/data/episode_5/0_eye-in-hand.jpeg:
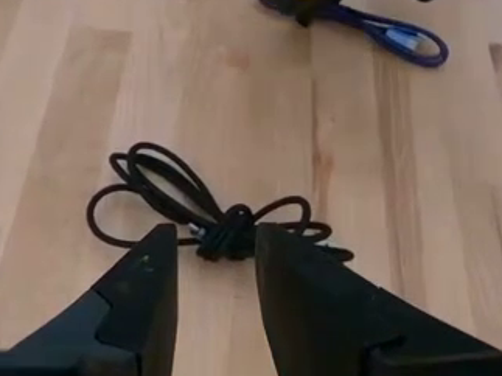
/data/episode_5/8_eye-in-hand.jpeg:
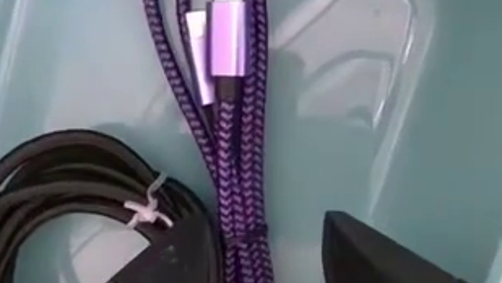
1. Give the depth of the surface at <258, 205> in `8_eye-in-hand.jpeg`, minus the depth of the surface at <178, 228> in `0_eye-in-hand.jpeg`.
-176 mm
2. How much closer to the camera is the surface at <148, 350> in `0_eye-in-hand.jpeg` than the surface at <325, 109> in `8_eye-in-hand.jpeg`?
84 mm
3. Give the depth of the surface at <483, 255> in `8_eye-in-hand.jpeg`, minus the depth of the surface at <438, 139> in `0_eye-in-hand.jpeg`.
-230 mm
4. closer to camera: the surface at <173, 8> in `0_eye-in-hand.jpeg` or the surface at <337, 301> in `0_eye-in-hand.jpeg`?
the surface at <337, 301> in `0_eye-in-hand.jpeg`
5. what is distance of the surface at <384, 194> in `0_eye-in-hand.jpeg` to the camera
353 mm
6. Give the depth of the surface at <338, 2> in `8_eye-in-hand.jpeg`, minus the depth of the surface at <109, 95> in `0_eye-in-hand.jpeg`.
-208 mm
